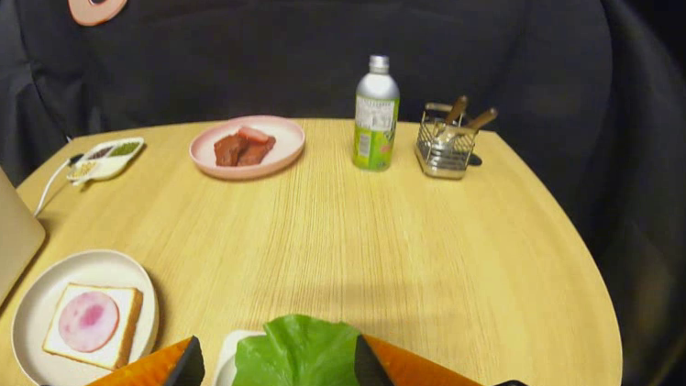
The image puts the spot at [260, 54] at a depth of 60.4 centimeters.
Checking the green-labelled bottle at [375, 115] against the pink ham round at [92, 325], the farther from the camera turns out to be the green-labelled bottle.
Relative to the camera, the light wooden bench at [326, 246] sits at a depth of 32.4 centimeters.
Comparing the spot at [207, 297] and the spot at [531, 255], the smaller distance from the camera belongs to the spot at [207, 297].
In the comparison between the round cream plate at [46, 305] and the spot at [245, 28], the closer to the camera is the round cream plate at [46, 305].
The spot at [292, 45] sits 58.7 centimeters from the camera.
